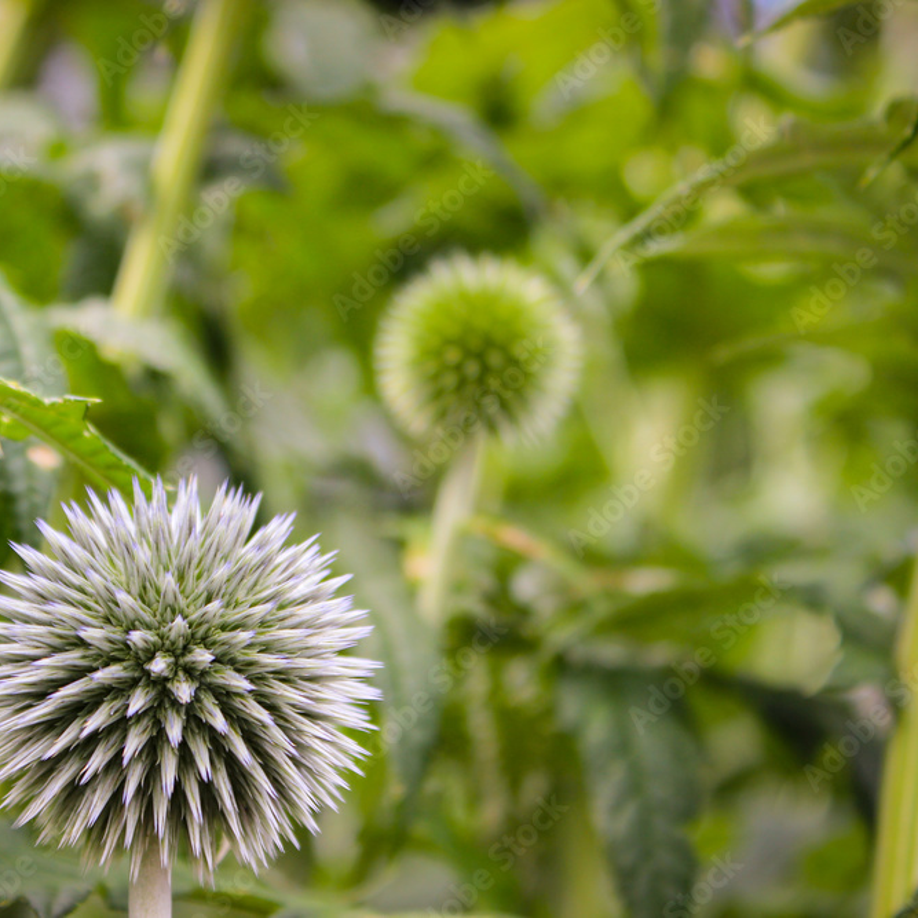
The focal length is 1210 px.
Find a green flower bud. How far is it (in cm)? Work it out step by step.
Pixel: (478, 350)
Endpoints: (376, 343), (580, 357)
Span in pixels = sqrt((580 - 376)^2 + (357 - 343)^2) = 204 px
Real span ≈ 3.8 cm
Distance = focal length * real span / span in pixels = 1210 * 3.8 / 204 = 22.5 cm
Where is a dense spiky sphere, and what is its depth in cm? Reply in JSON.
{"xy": [169, 681], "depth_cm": 13.8}
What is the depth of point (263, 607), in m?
0.140
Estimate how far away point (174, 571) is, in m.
0.142
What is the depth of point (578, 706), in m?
0.205
